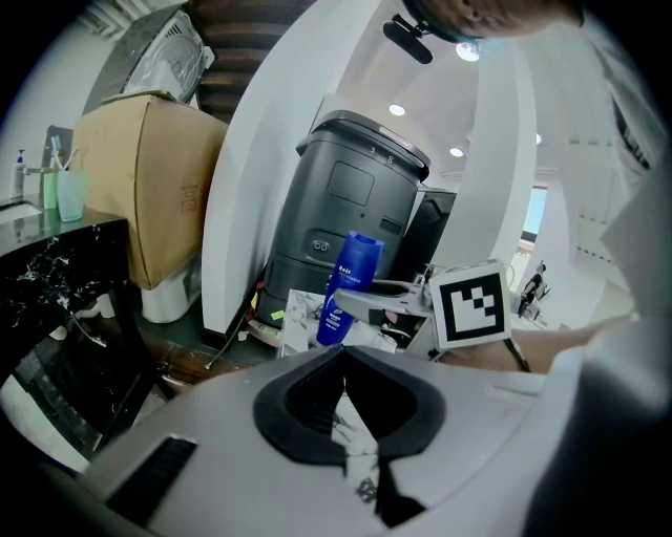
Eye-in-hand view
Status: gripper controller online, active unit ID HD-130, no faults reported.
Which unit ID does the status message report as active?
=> The active unit ID is HD-130.
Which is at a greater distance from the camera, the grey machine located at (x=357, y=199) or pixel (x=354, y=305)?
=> grey machine located at (x=357, y=199)
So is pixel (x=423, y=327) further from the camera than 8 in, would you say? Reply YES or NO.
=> NO
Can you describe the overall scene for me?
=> A wide-angle view shows a bright indoor space with white walls and ceiling lights, with a large dark grey machine standing near the middle. On the left, a cardboard box sits beside a black marbled counter holding a cup with toothbrushes. A blue bottle stands near the gripper, and part of a person's face is visible at the top.
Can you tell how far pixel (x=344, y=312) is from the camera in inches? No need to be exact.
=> 9
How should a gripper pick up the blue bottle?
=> Grip it gently around its body, keeping it upright.
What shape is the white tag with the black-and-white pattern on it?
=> Square
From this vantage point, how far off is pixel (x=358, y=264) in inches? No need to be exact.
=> 8
